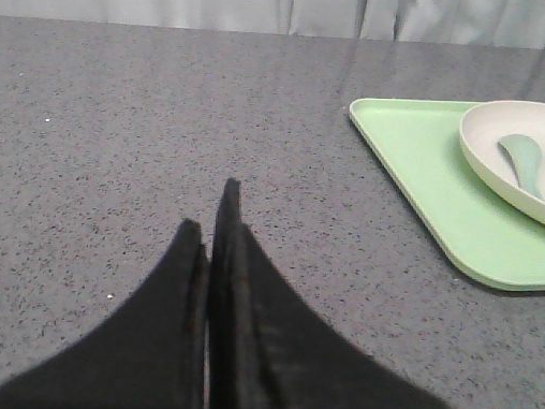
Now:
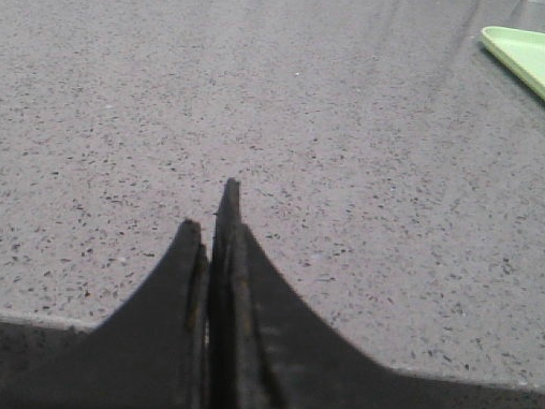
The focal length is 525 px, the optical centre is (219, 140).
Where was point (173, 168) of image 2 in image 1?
hidden
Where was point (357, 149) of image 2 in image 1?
hidden
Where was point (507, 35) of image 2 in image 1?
[371, 105]
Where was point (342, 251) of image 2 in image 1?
out of view
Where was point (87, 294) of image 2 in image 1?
out of view
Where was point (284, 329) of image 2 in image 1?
on the gripper
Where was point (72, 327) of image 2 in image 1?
out of view
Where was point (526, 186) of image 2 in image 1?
[374, 313]
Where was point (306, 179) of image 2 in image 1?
hidden
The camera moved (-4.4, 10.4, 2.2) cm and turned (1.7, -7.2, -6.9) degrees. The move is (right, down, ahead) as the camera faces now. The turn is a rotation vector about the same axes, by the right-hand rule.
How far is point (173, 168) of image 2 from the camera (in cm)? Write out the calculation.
In image 1: hidden, so can't triangulate
Estimated depth ≈ 25.6 cm
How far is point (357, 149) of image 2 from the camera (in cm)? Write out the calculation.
In image 1: hidden, so can't triangulate
Estimated depth ≈ 29.6 cm
